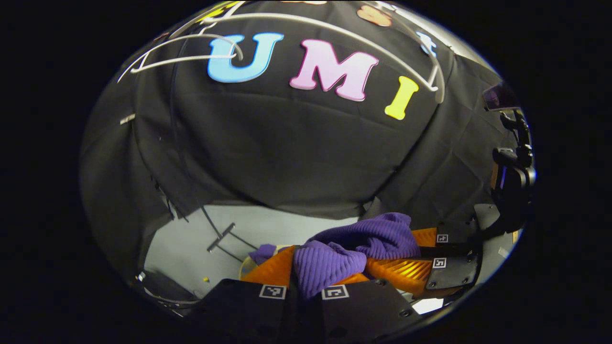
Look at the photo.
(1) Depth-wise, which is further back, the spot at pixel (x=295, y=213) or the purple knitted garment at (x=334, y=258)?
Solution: the spot at pixel (x=295, y=213)
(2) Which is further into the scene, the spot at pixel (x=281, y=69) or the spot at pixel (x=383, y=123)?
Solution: the spot at pixel (x=383, y=123)
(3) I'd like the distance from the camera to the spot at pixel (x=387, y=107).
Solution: 60.2 cm
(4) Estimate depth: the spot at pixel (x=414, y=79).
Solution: 47.3 cm
